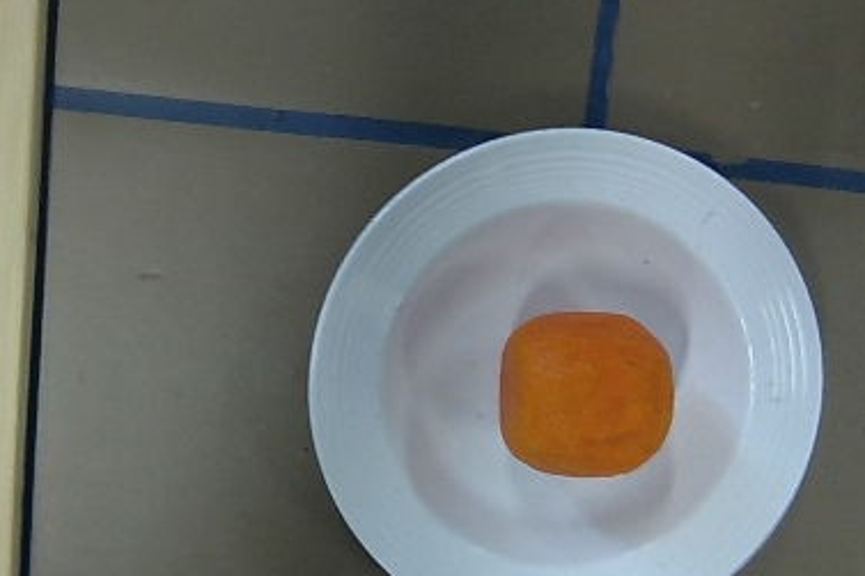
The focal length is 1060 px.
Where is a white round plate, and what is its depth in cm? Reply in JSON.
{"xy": [533, 223], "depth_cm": 46.3}
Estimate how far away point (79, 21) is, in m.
0.460
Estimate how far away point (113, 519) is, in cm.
49.8
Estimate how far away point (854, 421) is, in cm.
50.7
